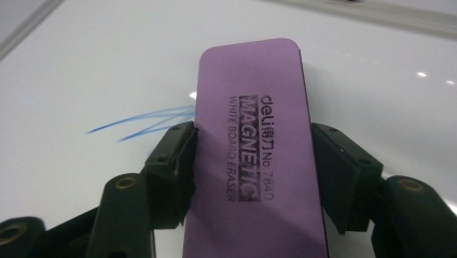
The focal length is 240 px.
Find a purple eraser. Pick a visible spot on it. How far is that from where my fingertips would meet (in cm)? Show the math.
Where the fingertips would meet: at (246, 142), depth: about 11.2 cm
Purple eraser: at (254, 219), depth: about 7.5 cm
Ahead = object depth - fingertip depth = 7.5 - 11.2 = -3.7 cm
Right of the fingertips: about 0.0 cm
Down from the fingertips: about 2.3 cm
Distance = sqrt(ahead^2 + right^2 + down^2) = sqrt((-3.7)^2 + 0.0^2 + 2.3^2) = 4.4 cm
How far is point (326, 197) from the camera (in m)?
0.08
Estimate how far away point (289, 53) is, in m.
0.10
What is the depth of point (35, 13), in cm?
22.0
